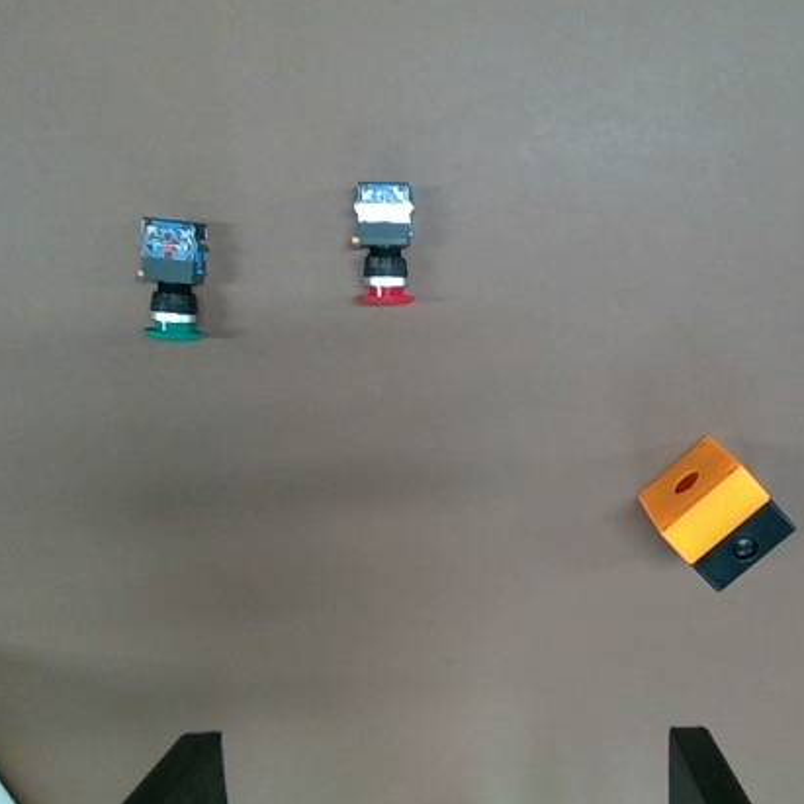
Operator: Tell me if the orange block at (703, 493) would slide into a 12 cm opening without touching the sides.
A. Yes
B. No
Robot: A
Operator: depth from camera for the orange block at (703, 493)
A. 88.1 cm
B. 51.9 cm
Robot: B
